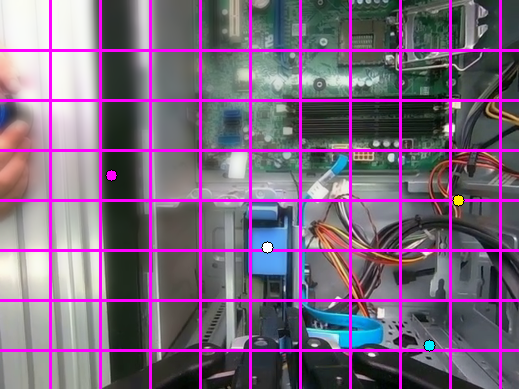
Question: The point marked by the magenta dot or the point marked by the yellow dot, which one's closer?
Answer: the point marked by the magenta dot

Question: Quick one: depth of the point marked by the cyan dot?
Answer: 272mm

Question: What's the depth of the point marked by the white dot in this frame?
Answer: 176mm

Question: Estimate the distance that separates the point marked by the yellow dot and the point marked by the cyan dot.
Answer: 127mm

